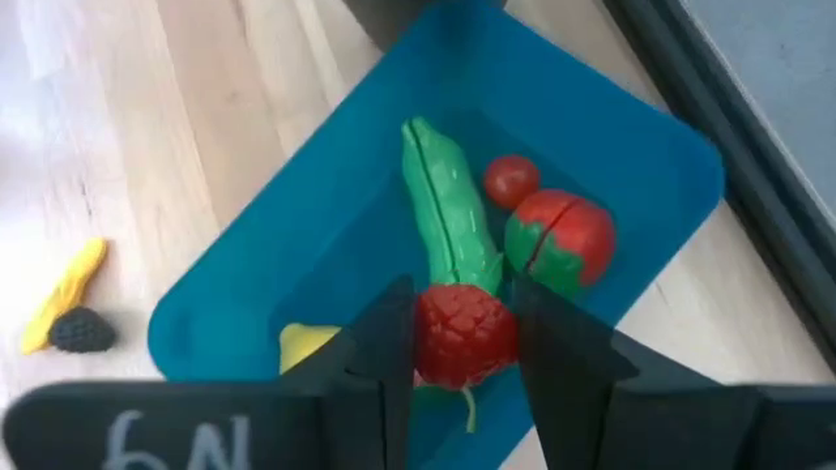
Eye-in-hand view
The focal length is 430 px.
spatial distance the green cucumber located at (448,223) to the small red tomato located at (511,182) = 4 cm
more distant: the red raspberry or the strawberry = the strawberry
